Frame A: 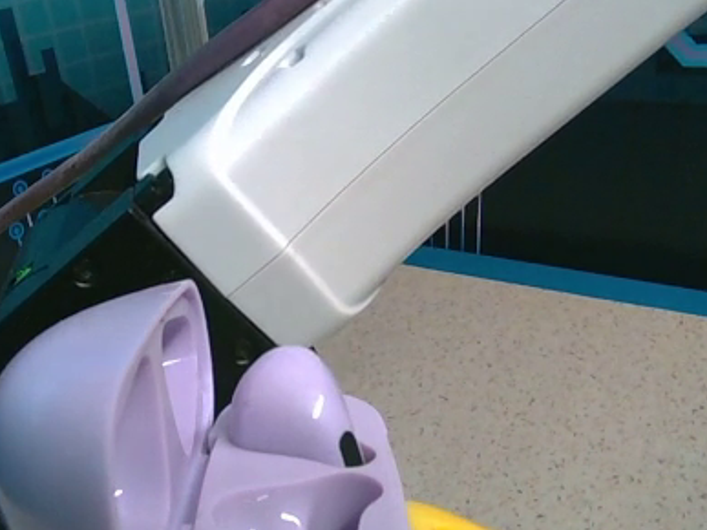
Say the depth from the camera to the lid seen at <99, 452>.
5.2 cm or so.
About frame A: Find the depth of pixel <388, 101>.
Maybe 14.6 cm.
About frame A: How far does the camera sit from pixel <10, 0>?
Approximately 66.6 cm.
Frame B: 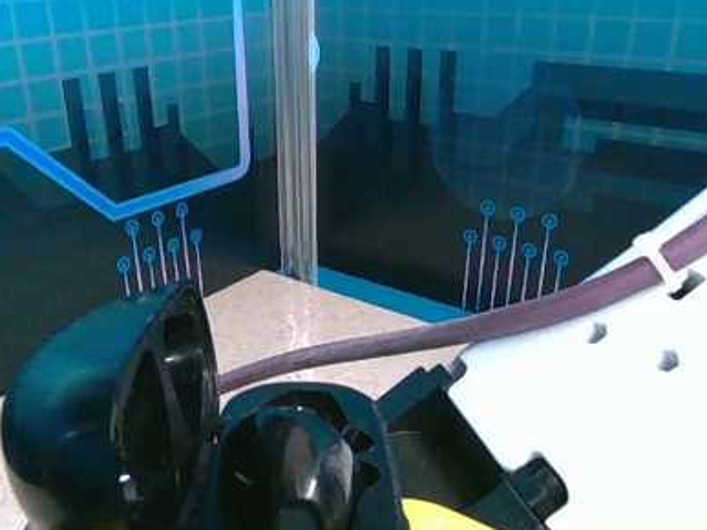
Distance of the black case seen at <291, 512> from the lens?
It's roughly 5.6 cm from the lens.
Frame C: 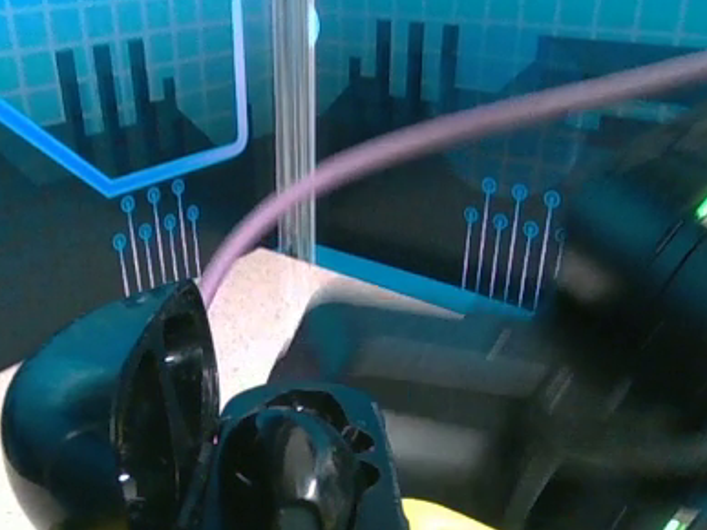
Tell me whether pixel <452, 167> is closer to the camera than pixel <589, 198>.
no
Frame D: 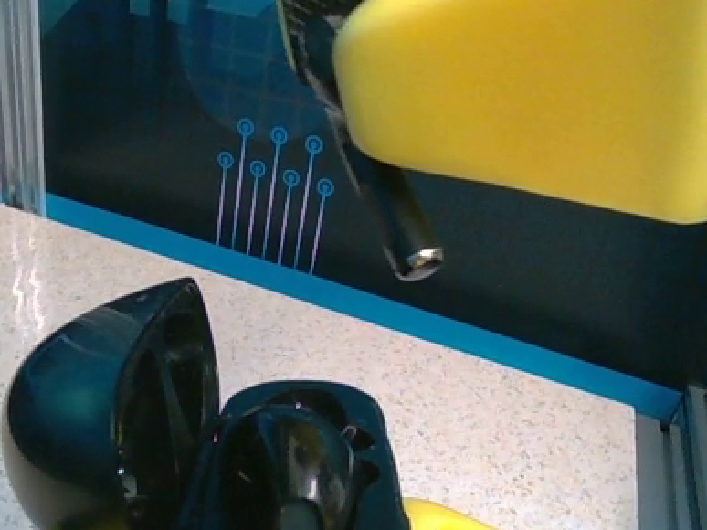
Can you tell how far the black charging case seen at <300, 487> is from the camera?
Around 5.7 cm.
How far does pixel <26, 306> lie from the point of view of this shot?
Around 58.8 cm.
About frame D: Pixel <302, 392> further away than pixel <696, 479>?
no
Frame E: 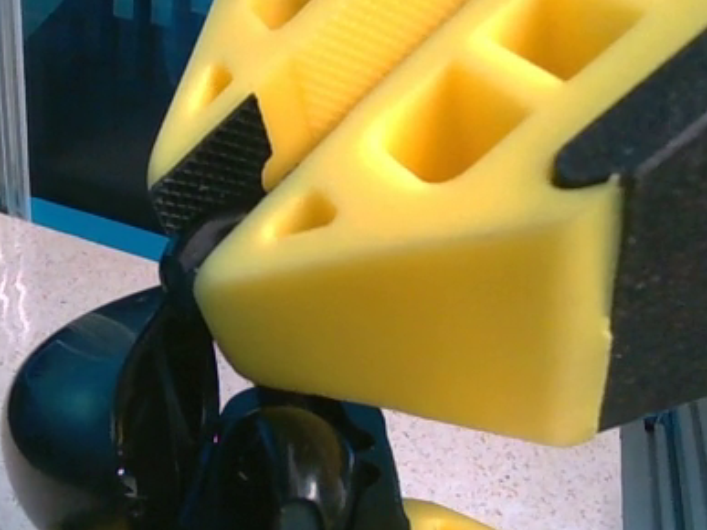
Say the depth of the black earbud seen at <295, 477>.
5.7 cm, roughly.
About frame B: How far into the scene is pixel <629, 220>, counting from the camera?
Close to 74.5 cm.
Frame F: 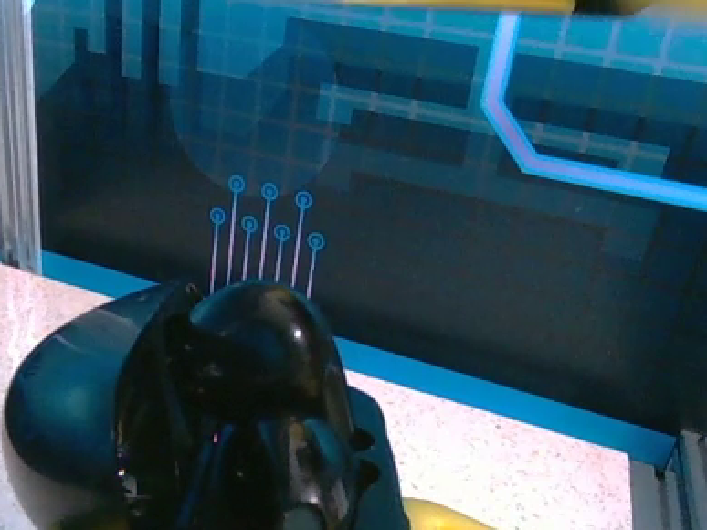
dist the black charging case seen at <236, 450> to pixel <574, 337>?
approx 63.3 cm
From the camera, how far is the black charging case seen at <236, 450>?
6.3 cm.
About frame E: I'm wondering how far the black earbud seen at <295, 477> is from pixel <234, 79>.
That's roughly 4.3 cm.
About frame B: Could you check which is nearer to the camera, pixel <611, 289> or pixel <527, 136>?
Pixel <611, 289>.
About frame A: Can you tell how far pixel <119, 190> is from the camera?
It's about 16.3 cm away.
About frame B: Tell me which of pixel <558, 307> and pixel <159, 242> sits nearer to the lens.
Pixel <558, 307>, by the look of it.
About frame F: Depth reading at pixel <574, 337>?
The camera is 65.9 cm from pixel <574, 337>.
